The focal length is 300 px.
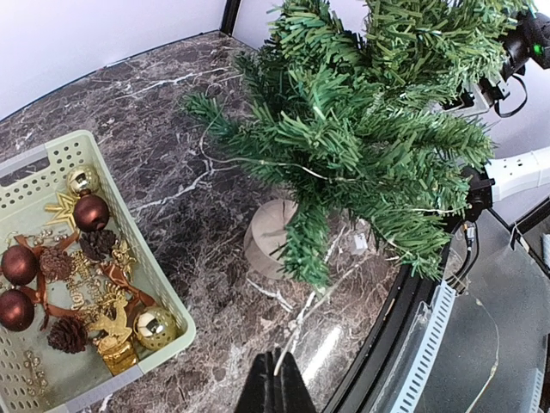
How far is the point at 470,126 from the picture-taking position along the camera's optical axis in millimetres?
137

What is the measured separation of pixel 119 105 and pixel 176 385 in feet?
1.53

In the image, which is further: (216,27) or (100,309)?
(216,27)

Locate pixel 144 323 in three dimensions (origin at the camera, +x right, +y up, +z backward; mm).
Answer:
(-125, -118, -266)

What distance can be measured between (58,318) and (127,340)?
0.313ft

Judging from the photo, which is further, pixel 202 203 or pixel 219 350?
pixel 202 203

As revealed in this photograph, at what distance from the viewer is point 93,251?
0.968 feet

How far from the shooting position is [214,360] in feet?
0.98

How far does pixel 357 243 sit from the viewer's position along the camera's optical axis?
1.466 ft

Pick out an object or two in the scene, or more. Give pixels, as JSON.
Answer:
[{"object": "thin wire", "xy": [294, 332]}]

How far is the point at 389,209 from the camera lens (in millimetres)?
222

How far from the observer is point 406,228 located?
211 mm

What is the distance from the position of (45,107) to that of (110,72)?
0.16m

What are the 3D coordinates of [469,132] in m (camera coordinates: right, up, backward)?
(0.114, 0.043, -0.136)

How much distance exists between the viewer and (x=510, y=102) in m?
0.47

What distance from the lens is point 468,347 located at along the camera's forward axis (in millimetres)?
386

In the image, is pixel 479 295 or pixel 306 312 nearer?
pixel 306 312
